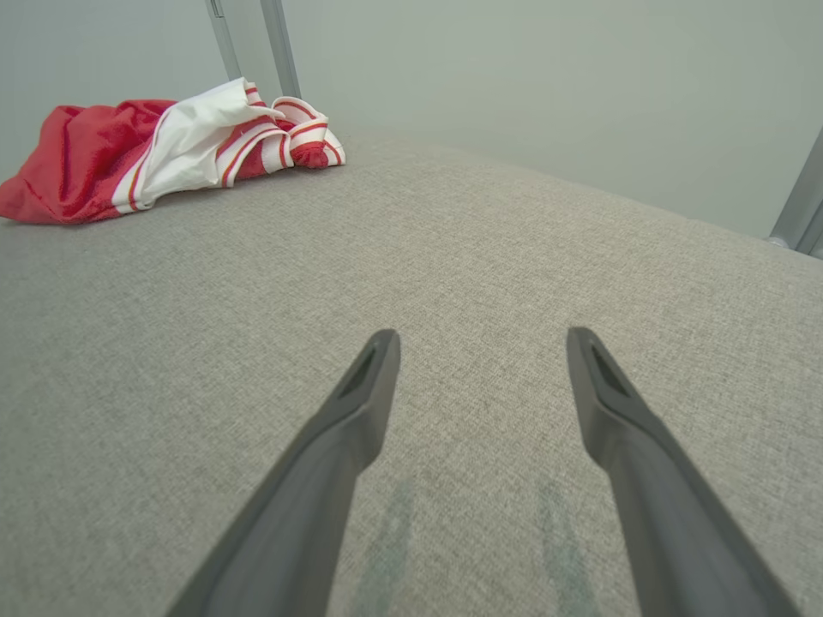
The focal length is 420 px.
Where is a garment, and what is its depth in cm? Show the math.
Pixel: (89, 154)
Edge pixels: (16, 173), (327, 124)
Span in pixels = sqrt((327 - 16)**2 + (173 - 124)**2) = 315 px
Physical span ~ 21.4 cm
Depth = focal length * physical span / span in pixels = 420 * 21.4 / 315 = 28.5 cm
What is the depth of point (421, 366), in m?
0.172
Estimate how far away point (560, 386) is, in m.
0.164
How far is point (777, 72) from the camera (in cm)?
41.7
